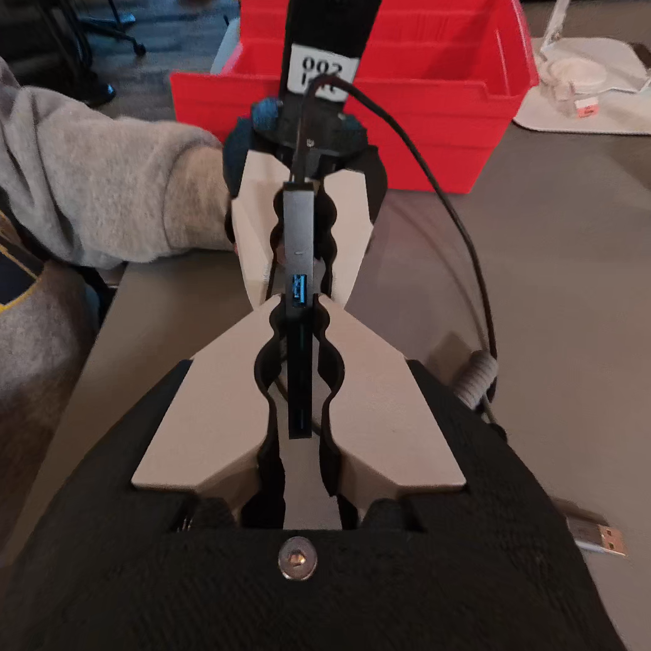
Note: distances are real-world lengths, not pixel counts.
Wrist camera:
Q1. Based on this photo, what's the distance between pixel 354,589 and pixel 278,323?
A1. Roughly 8.3 cm.

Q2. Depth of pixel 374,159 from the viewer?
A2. Roughly 20.8 cm.

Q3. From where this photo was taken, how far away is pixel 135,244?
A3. Roughly 28.7 cm.

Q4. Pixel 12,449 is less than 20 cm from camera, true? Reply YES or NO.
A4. NO.

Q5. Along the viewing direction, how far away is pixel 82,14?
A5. Roughly 245.8 cm.

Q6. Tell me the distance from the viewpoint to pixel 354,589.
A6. Roughly 4.7 cm.

